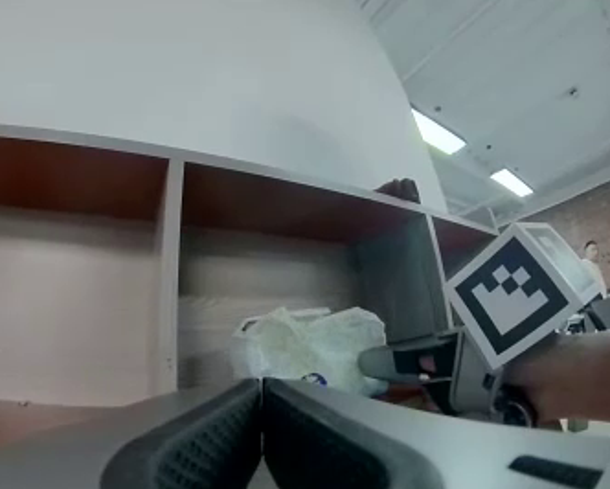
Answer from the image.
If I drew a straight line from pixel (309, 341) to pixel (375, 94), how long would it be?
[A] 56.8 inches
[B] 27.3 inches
B
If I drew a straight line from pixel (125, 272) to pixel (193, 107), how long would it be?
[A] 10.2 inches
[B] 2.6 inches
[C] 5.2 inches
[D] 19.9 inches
A
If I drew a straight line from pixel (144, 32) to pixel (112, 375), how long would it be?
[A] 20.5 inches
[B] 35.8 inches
A
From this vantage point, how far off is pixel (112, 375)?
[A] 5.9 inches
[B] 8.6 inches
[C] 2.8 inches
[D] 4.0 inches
B
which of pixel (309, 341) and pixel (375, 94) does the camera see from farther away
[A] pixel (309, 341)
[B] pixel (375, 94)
B
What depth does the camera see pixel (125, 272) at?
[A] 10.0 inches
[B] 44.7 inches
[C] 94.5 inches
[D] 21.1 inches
A
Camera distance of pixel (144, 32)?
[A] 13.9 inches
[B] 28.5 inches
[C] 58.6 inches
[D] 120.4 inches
A
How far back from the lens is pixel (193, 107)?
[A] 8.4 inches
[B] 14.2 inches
B
